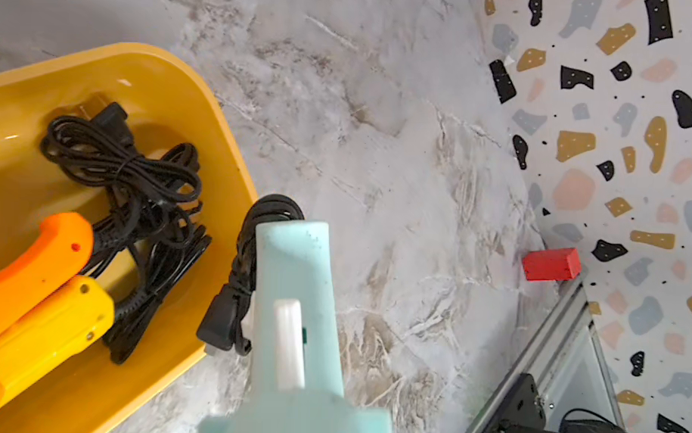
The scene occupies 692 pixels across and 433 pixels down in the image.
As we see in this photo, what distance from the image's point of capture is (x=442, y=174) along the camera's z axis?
0.577m

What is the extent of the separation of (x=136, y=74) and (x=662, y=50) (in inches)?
23.98

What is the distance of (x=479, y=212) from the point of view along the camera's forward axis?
621mm

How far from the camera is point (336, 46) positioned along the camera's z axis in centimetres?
47.9

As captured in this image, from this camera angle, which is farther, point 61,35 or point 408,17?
point 408,17

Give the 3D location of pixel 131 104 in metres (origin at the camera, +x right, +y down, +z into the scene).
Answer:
(-0.137, -0.066, 0.311)

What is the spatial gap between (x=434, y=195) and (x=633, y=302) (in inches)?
15.62

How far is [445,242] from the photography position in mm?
564

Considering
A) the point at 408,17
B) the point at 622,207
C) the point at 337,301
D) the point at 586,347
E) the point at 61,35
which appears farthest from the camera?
the point at 586,347

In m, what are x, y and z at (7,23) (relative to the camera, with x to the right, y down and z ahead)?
(-0.200, -0.106, 0.281)

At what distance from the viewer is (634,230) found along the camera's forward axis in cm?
72.7

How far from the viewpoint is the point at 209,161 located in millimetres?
318

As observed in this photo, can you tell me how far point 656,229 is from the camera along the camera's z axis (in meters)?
0.712

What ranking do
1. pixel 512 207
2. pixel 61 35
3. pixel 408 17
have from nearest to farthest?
pixel 61 35, pixel 408 17, pixel 512 207

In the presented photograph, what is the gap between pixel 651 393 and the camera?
80.1 centimetres

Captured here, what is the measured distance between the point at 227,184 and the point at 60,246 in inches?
4.28

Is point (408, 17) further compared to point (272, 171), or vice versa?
point (408, 17)

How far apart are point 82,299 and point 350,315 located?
24.9 centimetres

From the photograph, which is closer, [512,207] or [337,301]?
[337,301]

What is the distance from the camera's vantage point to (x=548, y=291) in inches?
28.39

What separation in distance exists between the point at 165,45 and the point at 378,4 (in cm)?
25.7

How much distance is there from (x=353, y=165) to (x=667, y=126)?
0.429m

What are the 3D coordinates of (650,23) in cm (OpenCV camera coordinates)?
(35.1, -21.1, 63.0)
